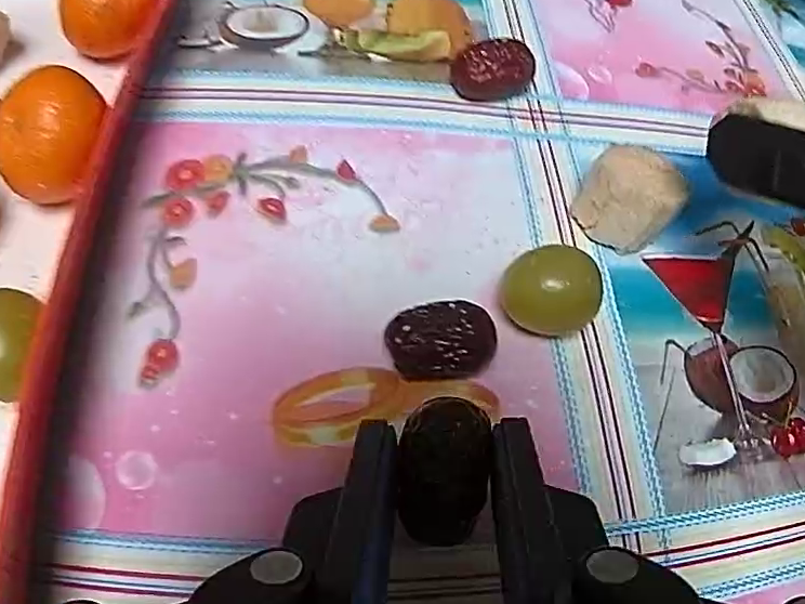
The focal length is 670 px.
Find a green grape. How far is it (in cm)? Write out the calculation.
Location: (549, 292)
Edge pixels: (500, 290), (602, 290)
Span in the image = 602 - 500 = 102 px
Actual span ≈ 2.6 cm
Distance from the camera = focal length * actual span / span in the image = 670 * 2.6 / 102 = 17.1 cm
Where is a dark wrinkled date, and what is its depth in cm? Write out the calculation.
Location: (447, 336)
Edge pixels: (384, 341), (496, 338)
Span in the image = sqrt((496 - 384)^2 + (341 - 338)^2) = 112 px
Actual span ≈ 2.6 cm
Distance from the camera = focal length * actual span / span in the image = 670 * 2.6 / 112 = 15.6 cm
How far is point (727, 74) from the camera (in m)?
0.268
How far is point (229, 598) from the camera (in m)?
0.070
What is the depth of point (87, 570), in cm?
11.9
